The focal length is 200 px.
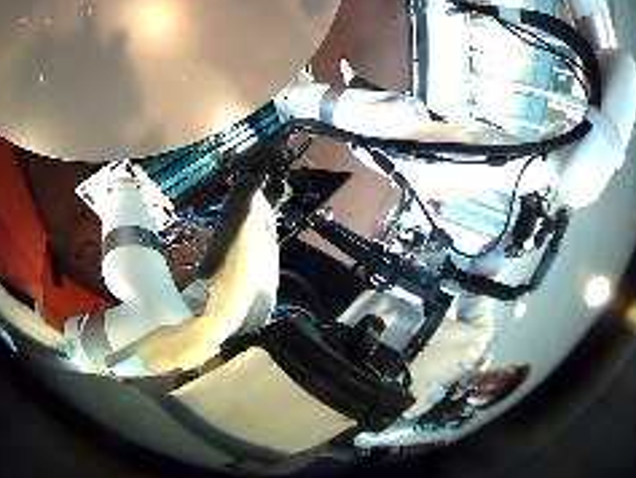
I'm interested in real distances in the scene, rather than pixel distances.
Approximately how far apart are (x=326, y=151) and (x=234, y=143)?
57.37 inches

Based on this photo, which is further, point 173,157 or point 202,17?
point 173,157

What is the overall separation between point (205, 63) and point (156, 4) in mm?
114

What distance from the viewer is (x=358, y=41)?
1.164 m

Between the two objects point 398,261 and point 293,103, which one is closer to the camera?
point 293,103

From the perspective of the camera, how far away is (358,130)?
1.041ft

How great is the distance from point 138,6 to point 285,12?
256mm

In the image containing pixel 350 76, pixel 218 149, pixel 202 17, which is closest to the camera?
pixel 202 17

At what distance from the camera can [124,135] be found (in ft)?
0.613

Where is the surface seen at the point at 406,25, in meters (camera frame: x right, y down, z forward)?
(1.350, -2.459, 1.517)

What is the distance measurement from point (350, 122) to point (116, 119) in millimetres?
375

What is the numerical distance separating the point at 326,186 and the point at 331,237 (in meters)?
0.366

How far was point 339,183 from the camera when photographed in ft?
1.480

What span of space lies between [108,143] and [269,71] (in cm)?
29.4

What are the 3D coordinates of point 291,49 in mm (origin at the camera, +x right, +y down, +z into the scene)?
(-44, -327, 252)

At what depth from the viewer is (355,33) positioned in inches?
42.73

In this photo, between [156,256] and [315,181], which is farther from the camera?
[315,181]

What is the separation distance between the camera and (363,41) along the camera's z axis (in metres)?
1.207

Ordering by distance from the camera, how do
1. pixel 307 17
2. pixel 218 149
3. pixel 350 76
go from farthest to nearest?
pixel 350 76
pixel 218 149
pixel 307 17

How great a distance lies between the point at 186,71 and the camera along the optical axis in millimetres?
176

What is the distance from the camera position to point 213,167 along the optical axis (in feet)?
1.290

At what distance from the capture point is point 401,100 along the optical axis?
265 mm

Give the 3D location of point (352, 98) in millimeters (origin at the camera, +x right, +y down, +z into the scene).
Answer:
(70, -236, 300)
